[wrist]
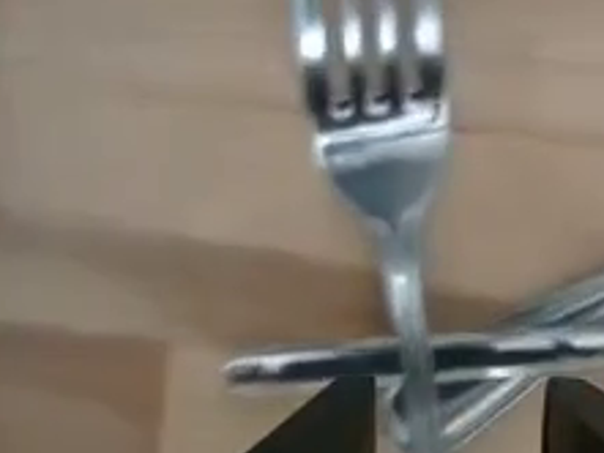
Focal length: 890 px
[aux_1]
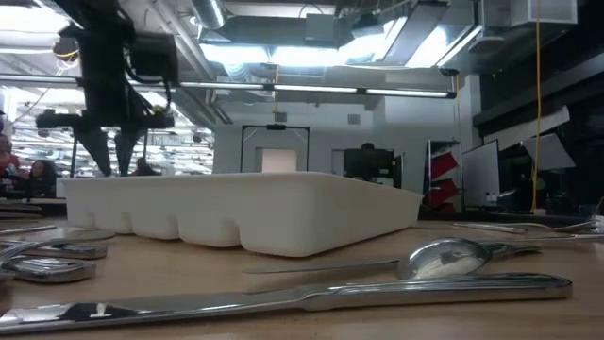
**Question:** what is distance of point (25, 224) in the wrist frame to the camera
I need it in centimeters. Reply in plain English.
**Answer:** Looks like 17.7 cm.

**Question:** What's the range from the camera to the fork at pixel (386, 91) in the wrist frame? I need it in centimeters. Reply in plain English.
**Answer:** I'd estimate 17.4 cm.

